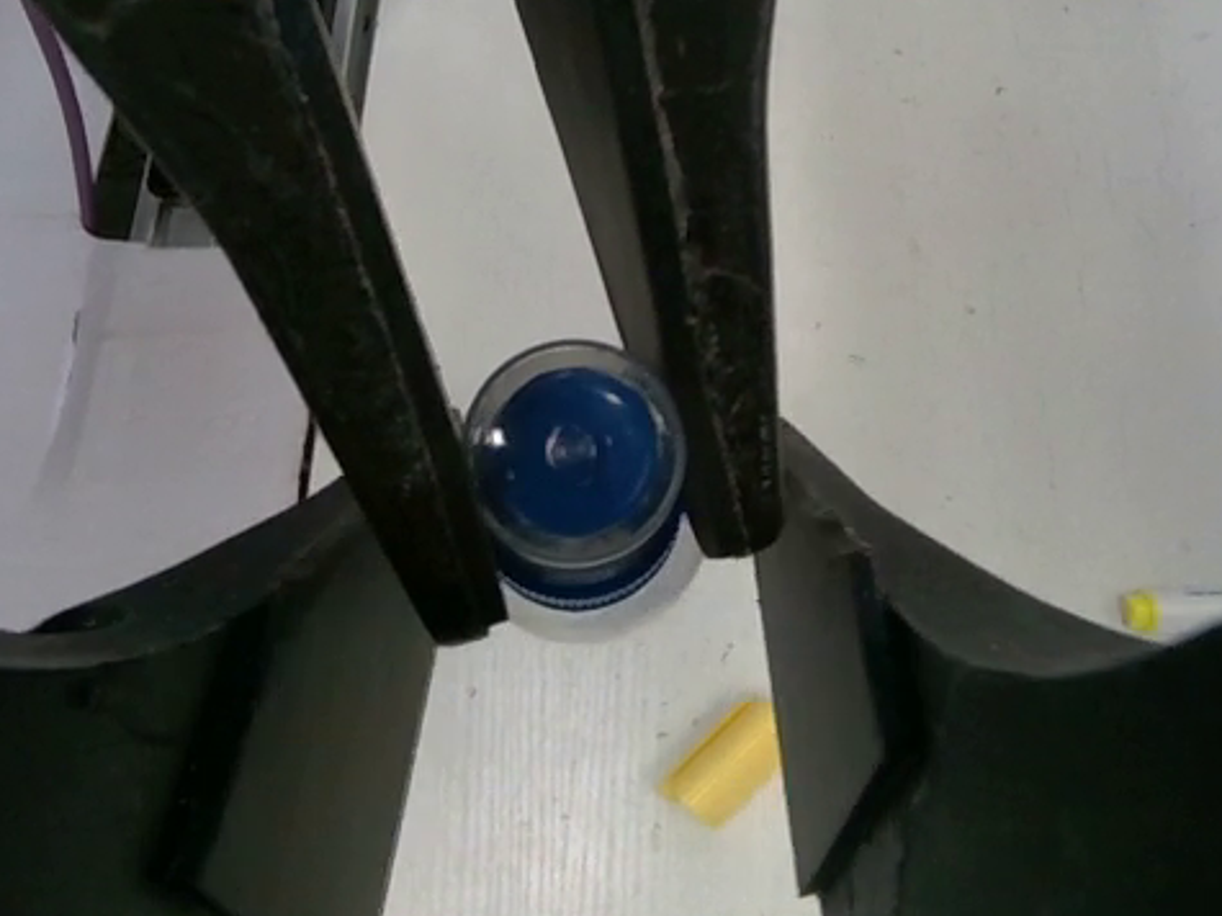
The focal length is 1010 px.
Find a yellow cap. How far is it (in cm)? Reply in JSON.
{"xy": [731, 762], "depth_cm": 30.5}
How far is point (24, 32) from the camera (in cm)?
49.1
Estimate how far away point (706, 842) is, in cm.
31.4
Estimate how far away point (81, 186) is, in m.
0.44
